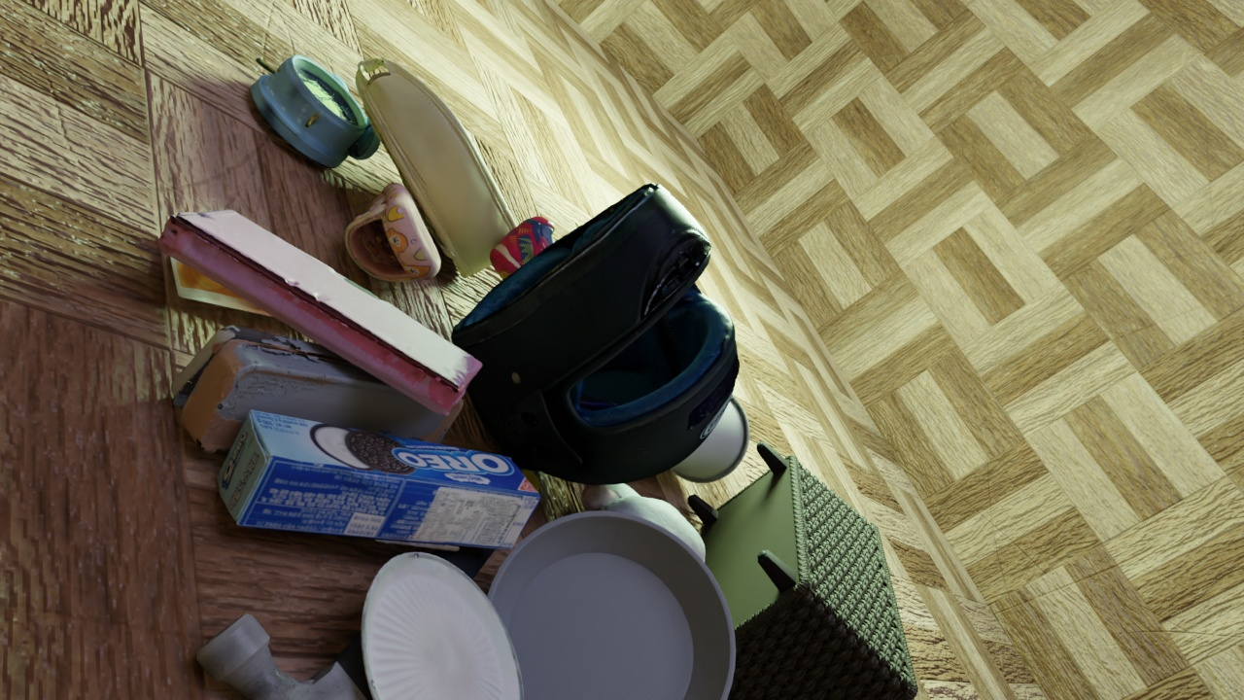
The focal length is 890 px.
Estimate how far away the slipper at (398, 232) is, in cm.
88.4
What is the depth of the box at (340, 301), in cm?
65.6
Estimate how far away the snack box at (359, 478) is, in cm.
63.7
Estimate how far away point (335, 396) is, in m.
0.627
